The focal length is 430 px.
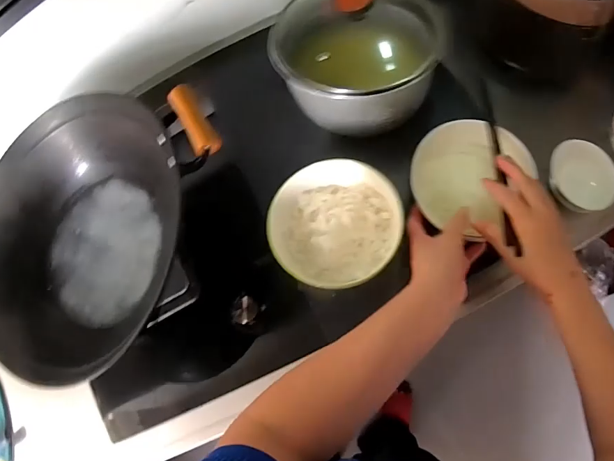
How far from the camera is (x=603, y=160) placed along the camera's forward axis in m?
0.516

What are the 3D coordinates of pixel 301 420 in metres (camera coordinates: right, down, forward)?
(-0.007, 0.160, 0.339)

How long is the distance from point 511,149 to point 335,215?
228mm

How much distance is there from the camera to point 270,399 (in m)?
0.354

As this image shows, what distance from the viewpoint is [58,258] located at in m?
0.583

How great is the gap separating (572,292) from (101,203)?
2.077ft

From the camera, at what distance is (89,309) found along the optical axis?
55.5 centimetres

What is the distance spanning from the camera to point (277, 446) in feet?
1.075

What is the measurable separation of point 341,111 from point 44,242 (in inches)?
18.55

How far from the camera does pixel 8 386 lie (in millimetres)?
643

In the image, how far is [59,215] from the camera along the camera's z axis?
0.601 meters

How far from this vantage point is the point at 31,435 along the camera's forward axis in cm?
62.2

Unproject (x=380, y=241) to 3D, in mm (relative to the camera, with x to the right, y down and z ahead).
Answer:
(84, 13, 489)

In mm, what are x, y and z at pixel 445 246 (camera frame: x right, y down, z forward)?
(145, 16, 433)

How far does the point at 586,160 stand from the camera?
52.5 cm
